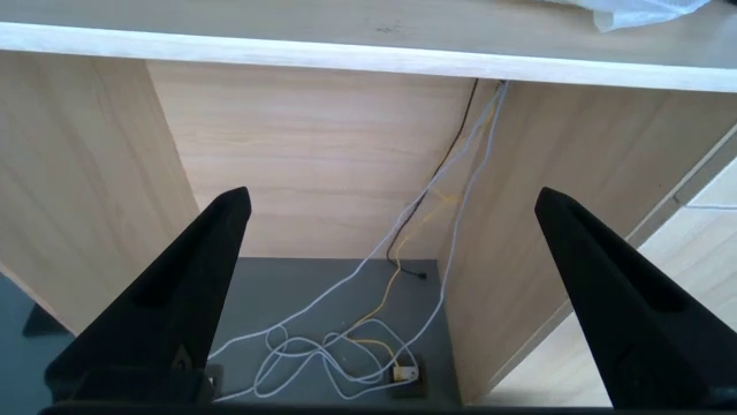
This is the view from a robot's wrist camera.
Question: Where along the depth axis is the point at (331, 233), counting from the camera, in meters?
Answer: Approx. 1.216 m.

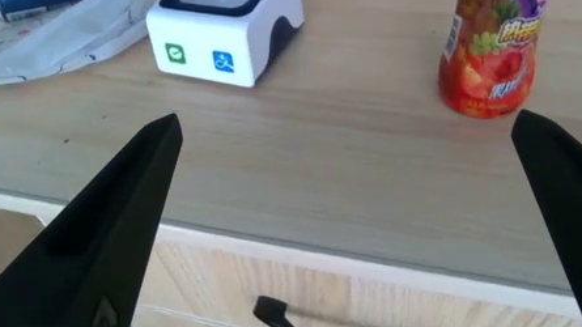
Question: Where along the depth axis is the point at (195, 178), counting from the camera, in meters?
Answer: Approx. 0.312 m.

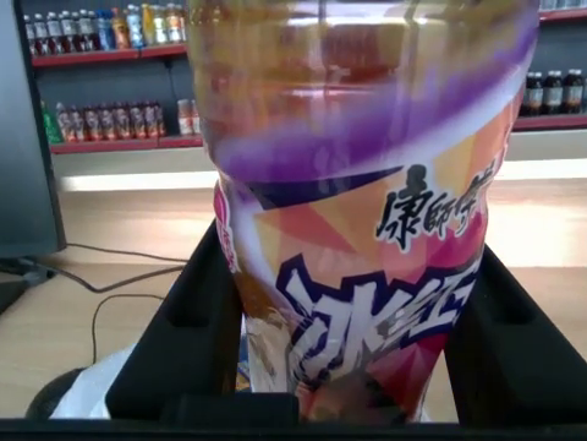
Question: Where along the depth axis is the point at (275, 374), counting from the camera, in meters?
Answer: Approx. 0.096 m.

